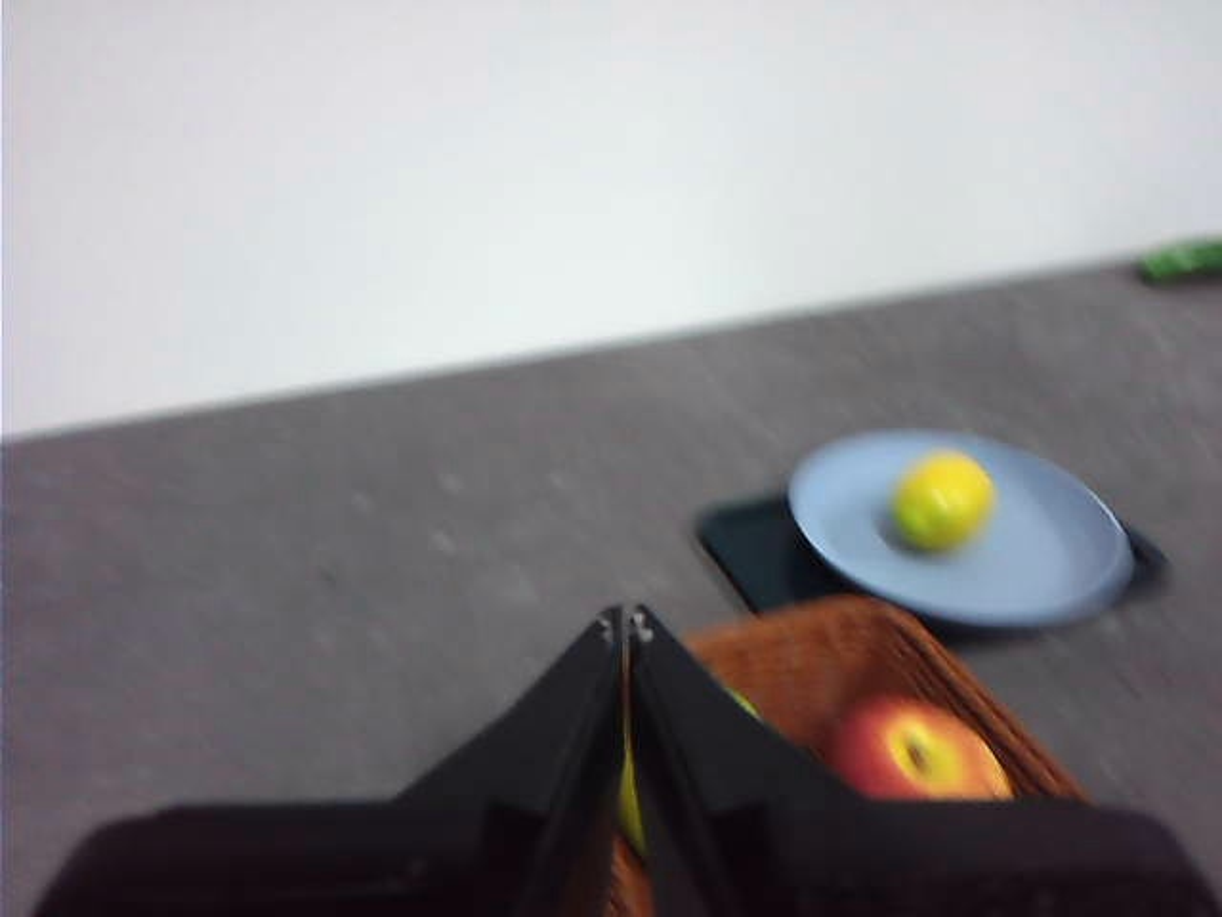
Input: Suppose the robot wants the lemon dead centre in its view. Should it rotate the camera right or left?
Output: right
Input: If this photo were flipped left to right, which half would the lemon appear in, right or left?
Output: left
Input: Laying a cloth over one half of the frame, right or left, which half leaves the part of the basket @ (x=802, y=658) uncovered?
Output: left
